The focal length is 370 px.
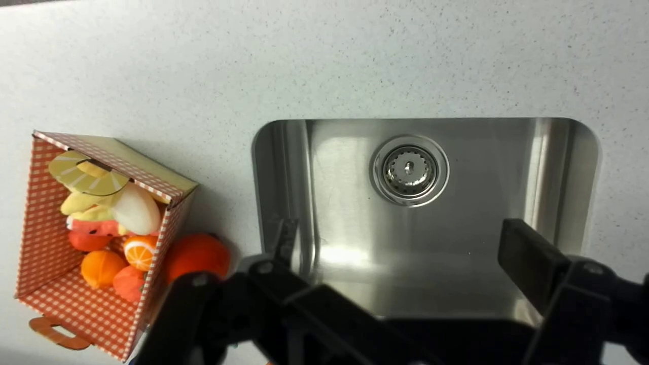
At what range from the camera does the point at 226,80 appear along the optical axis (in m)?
0.446

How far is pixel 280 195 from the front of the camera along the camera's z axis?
0.582m

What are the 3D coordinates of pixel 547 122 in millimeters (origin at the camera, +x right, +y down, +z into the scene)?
(290, -80, 489)

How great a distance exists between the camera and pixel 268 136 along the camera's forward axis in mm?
510

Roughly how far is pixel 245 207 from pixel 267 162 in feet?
0.249

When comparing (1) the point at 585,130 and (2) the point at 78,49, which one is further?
(2) the point at 78,49

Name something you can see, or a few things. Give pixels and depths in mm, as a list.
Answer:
- steel sink [440, 254]: 609 mm

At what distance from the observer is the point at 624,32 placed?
13.43 inches

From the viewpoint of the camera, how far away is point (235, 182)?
19.10 inches

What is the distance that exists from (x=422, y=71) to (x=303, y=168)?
26.5 cm

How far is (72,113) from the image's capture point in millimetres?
512

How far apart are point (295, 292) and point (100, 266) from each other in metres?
0.529

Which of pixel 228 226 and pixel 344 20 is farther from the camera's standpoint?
pixel 228 226

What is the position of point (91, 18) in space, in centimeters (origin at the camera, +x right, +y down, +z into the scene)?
(-29.2, -20.6, 46.2)

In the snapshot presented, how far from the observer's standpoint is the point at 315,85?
1.387 ft

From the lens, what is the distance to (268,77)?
1.419 feet

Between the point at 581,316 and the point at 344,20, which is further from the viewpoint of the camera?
the point at 344,20

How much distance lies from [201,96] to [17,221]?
16.15 inches
